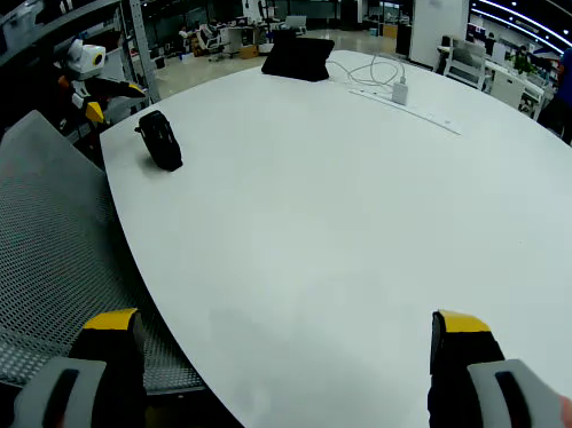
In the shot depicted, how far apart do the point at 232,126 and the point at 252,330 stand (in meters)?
0.379

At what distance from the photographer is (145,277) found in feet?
0.754

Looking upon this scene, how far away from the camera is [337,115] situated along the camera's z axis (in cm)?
45.8

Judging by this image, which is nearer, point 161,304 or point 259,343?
point 259,343

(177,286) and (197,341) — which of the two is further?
(177,286)

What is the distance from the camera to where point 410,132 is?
408 mm

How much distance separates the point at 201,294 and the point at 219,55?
18.836 feet

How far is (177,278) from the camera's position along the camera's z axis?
23.0 centimetres

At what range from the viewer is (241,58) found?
168.34 inches

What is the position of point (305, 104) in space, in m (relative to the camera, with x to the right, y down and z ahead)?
(0.045, -0.243, 0.503)

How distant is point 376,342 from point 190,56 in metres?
6.499

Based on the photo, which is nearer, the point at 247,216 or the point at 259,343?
the point at 259,343

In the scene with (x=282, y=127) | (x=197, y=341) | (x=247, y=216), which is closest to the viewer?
(x=197, y=341)

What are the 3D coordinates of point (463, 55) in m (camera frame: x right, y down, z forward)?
(2.124, -1.824, 1.830)

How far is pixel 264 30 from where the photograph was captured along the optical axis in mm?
4395

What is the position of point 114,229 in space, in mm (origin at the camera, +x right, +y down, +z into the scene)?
(-258, 27, 301)

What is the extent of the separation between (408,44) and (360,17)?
1582mm

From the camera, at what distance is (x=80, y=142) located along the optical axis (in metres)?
0.819

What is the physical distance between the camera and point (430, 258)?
9.00 inches

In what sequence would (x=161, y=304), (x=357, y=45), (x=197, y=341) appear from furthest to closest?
(x=357, y=45) → (x=161, y=304) → (x=197, y=341)

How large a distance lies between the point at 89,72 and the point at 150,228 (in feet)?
1.142

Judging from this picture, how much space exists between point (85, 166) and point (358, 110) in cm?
56.5

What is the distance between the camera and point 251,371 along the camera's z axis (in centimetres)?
16.9
